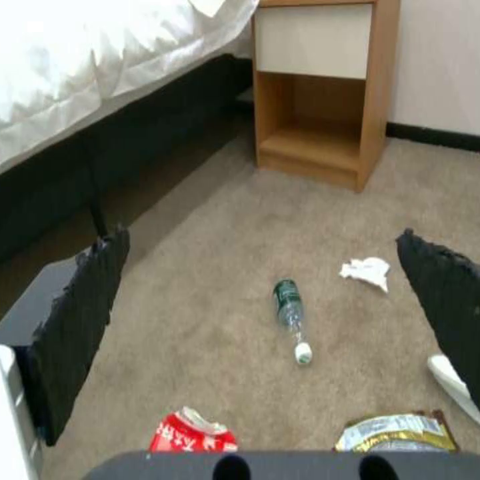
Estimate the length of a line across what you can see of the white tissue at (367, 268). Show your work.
Real size ≈ 6.1 cm
Opposite edges: (364, 280), (372, 257)
Apparent size = sqrt((372 - 364)^2 + (280 - 257)^2) = 24 px
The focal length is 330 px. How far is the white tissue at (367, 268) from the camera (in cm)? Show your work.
Depth = focal length * real size / apparent size = 330 * 6.1 / 24 = 83.9 cm
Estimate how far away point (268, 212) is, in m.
1.03
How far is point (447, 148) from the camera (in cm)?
118.3
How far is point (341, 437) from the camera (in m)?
0.54
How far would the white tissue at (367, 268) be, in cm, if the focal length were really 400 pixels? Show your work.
Depth = focal length * real size / apparent size = 400 * 6.1 / 24 = 101.7 cm
